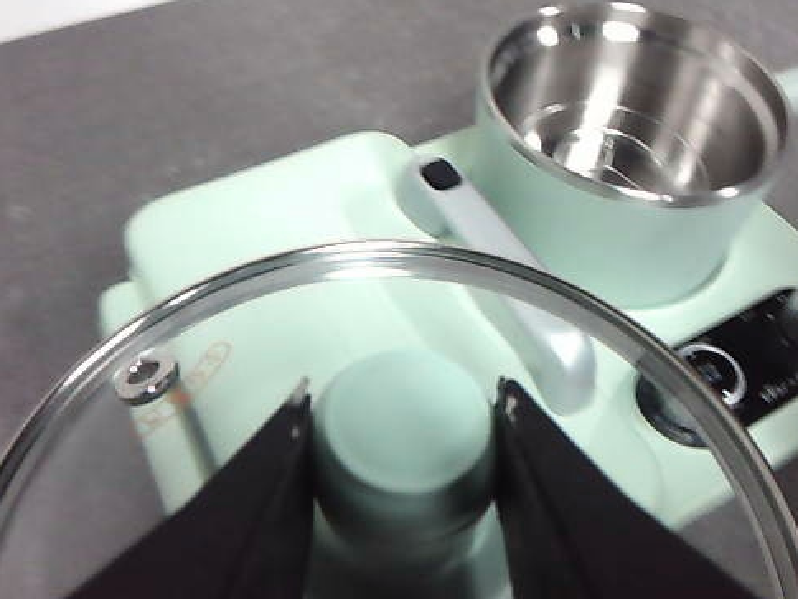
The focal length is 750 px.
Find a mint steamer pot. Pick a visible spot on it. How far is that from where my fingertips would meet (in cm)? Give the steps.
Where the fingertips would meet: pixel (410, 412), depth ≈ 12.3 cm
Mint steamer pot: pixel (632, 139), depth ≈ 45.2 cm
Forward = object depth - fingertip depth = 45.2 - 12.3 = 32.9 cm
Right of the fingertips ≈ 13.6 cm
Down from the fingertips ≈ -8.5 cm
Distance = sqrt(forward^2 + right^2 + down^2) = sqrt(32.9^2 + 13.6^2 + (-8.5)^2) = 36.6 cm
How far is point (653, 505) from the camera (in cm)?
29.4
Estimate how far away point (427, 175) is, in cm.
36.1
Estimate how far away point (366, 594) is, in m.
0.11
